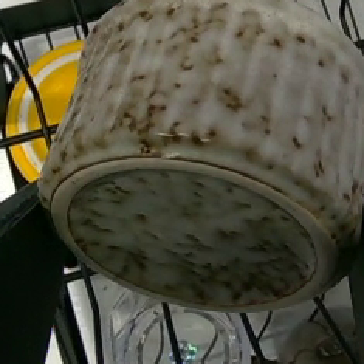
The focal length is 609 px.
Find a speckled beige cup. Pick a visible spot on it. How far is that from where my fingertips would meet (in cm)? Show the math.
Where the fingertips would meet: at (209, 190), depth: about 14.9 cm
Speckled beige cup: at (212, 146), depth: about 9.8 cm
Forward = object depth - fingertip depth = 9.8 - 14.9 = -5.1 cm
Right of the fingertips: about 0.3 cm
Down from the fingertips: about -1.3 cm
Distance = sqrt(forward^2 + right^2 + down^2) = sqrt((-5.1)^2 + 0.3^2 + (-1.3)^2) = 5.3 cm
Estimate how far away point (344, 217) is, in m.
0.11
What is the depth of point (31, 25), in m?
0.36
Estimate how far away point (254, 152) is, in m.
0.10
